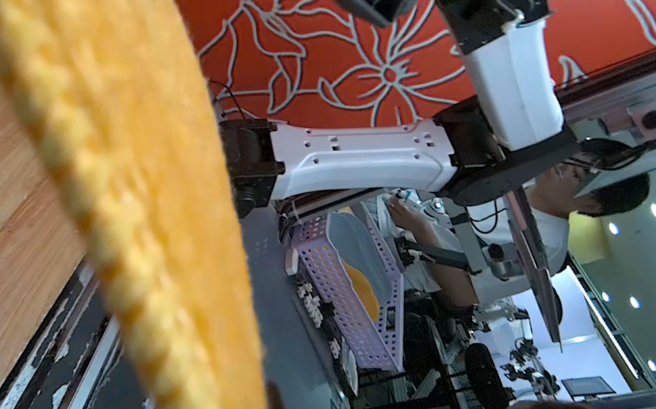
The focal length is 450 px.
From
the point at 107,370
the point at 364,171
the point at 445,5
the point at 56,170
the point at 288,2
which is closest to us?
the point at 56,170

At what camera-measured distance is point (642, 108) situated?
733 mm

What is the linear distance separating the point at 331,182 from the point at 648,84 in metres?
0.487

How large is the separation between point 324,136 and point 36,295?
0.305m

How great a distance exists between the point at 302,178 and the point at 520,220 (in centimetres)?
35.9

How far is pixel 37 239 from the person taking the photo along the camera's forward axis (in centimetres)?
32.1

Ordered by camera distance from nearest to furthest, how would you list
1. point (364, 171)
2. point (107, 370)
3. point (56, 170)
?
point (56, 170) → point (107, 370) → point (364, 171)

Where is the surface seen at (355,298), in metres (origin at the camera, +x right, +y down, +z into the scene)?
(0.040, 0.150, 0.856)

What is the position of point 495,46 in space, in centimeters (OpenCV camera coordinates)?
(11.0, -10.3, 33.7)

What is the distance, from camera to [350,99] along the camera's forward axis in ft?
2.491

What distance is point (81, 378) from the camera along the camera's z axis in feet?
1.084

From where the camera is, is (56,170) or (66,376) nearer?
(56,170)

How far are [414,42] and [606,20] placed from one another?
238mm

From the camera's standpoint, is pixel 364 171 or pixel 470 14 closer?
pixel 470 14

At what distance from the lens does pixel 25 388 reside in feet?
0.930

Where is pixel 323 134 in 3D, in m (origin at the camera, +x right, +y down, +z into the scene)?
(-0.007, -0.071, 0.487)

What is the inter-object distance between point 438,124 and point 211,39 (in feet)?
1.277

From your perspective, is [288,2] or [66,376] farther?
[288,2]

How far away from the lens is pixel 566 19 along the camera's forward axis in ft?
2.263

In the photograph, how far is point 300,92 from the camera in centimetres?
75.2

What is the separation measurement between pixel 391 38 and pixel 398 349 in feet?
1.842

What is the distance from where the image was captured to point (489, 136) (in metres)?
0.487

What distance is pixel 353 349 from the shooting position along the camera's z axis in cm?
91.8
